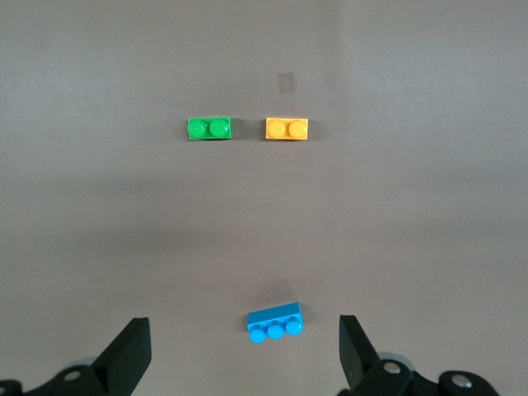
Cropping slivers off the image's lower edge, which object is lost sooner, the block @ (272, 322) or the green brick @ (200, 128)? -> the block
Viewing the camera frame through a mirror by mistake, on which side of the gripper would the green brick @ (200, 128) seem to be, right or left? -> right
